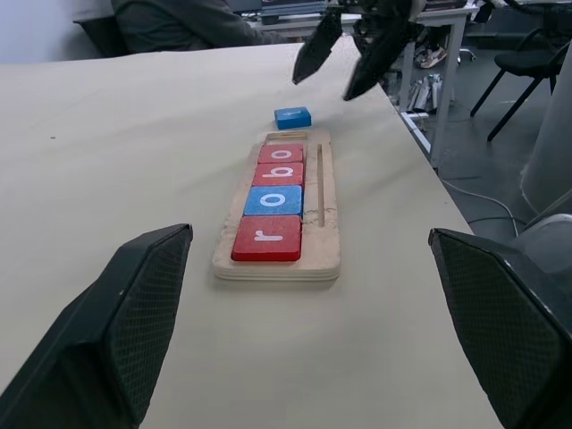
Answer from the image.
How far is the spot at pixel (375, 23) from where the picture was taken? The camera is 28.4 centimetres from the spot at pixel (375, 23).
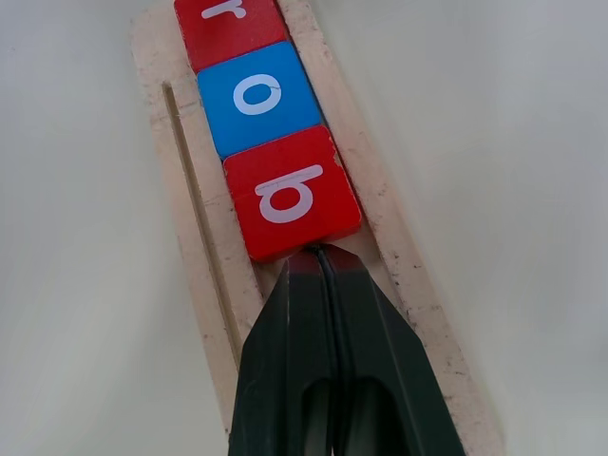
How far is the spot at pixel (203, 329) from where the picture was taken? The camera is 10.5 centimetres from the spot at pixel (203, 329).
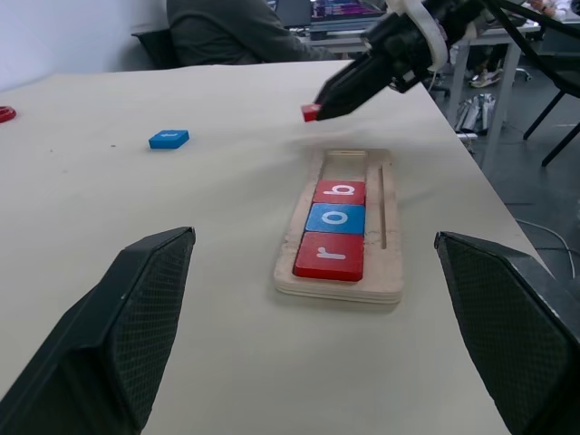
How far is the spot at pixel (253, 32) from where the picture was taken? The camera is 105.4 centimetres from the spot at pixel (253, 32).
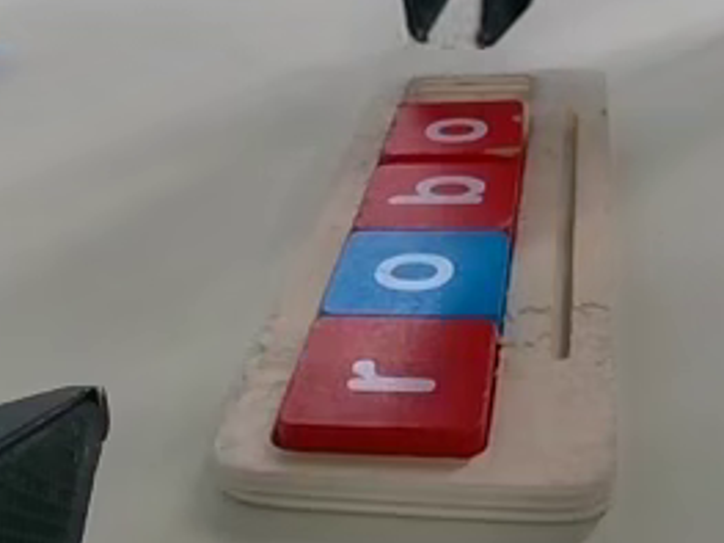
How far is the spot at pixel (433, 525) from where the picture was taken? The camera is 14.9 centimetres from the spot at pixel (433, 525).
